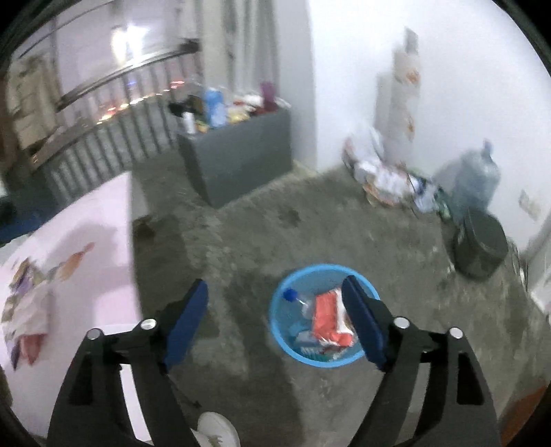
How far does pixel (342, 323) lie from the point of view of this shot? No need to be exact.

379 millimeters.

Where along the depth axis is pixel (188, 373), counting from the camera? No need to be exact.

497 millimeters.

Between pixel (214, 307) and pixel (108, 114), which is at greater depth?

Pixel (108, 114).

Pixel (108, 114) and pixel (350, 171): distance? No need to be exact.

2162 millimeters.

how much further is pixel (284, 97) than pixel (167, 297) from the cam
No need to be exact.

392 millimeters.

